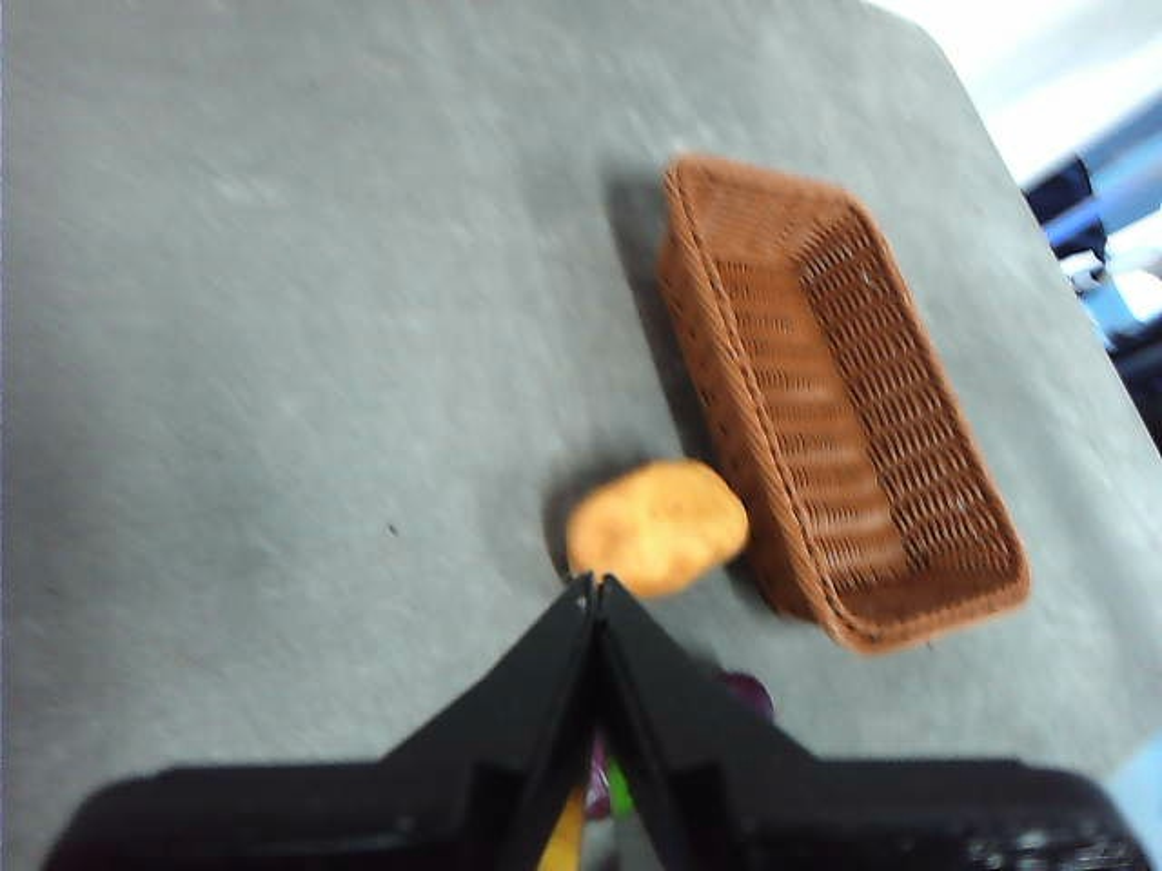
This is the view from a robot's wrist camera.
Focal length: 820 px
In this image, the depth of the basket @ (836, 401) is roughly 54.1 cm.
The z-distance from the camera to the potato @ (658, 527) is 34.9 cm.
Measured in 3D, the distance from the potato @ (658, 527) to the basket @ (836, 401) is 24.0 cm.
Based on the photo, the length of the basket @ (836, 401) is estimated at 28.4 cm.
